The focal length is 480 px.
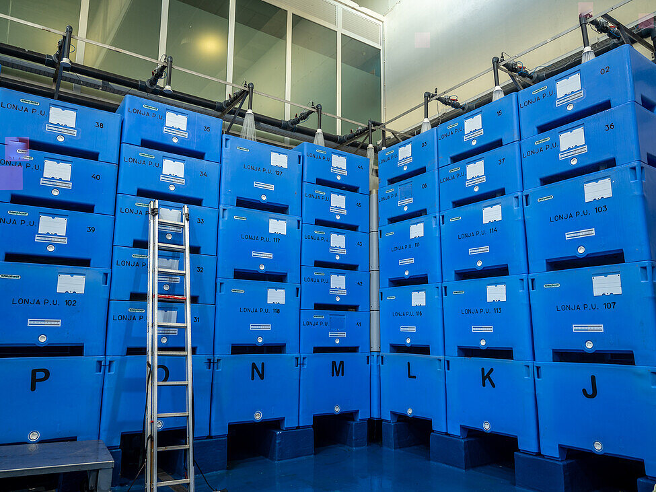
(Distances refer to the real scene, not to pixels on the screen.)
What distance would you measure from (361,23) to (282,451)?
660cm

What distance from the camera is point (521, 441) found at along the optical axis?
3761mm

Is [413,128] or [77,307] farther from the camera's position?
[413,128]

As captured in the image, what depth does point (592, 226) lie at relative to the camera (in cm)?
350

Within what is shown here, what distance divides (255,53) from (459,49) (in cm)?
275

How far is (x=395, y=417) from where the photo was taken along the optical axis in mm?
5017

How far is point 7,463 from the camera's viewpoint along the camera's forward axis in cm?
266

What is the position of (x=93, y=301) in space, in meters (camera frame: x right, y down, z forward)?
(-1.84, 0.43, 3.77)

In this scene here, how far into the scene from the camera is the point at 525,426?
3.74 m

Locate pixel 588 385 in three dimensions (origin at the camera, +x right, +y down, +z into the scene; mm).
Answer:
(1832, 980, 3387)

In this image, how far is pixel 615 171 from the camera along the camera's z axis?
3.43 m

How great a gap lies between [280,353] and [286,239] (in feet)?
3.68

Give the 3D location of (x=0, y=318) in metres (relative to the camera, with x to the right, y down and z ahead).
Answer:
(-2.34, 0.52, 3.43)

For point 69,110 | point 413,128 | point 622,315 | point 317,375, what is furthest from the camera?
point 413,128

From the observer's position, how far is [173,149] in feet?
14.5

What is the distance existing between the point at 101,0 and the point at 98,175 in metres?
2.83

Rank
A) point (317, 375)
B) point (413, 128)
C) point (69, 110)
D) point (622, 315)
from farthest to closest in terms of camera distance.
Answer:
1. point (413, 128)
2. point (317, 375)
3. point (69, 110)
4. point (622, 315)

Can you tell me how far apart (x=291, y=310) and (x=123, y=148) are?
2.13m

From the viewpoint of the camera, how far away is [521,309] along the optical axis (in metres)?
3.89

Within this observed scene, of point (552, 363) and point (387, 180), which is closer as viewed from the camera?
point (552, 363)

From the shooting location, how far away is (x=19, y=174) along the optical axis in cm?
366

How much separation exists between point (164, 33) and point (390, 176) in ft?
10.7

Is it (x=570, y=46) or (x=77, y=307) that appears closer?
(x=77, y=307)
